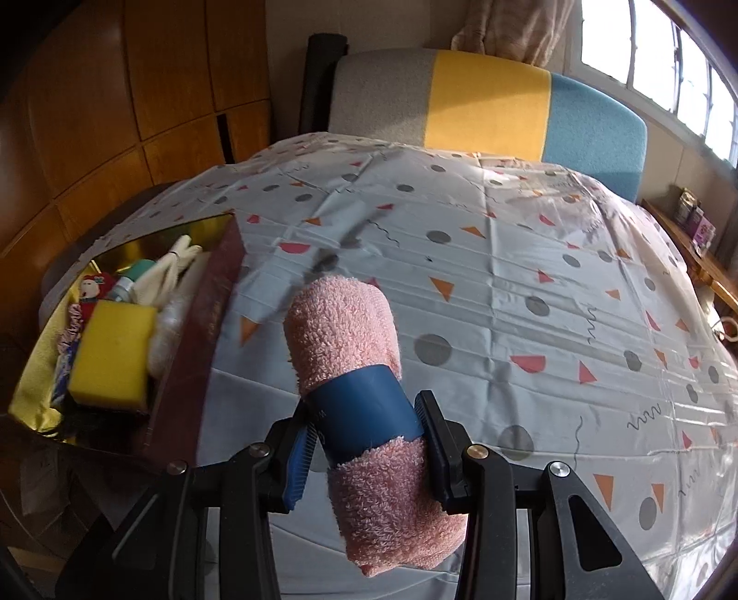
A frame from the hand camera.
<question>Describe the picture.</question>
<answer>A black two-fingered gripper holds a rolled pink cloth with a blue band above a covered bed-like surface, with an open box of items on the left and a bright window at the upper right.</answer>
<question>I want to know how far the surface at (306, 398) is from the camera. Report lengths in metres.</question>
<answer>about 0.098 meters</answer>
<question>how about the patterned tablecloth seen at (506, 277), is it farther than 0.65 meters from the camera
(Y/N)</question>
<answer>N</answer>
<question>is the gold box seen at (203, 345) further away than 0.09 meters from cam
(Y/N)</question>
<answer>Y</answer>
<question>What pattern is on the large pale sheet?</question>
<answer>Grey dots, red and orange shapes, and squiggles</answer>
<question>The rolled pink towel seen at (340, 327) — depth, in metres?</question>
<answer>about 0.105 meters</answer>
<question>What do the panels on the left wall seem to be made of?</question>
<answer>They seem to be made of brown wood.</answer>
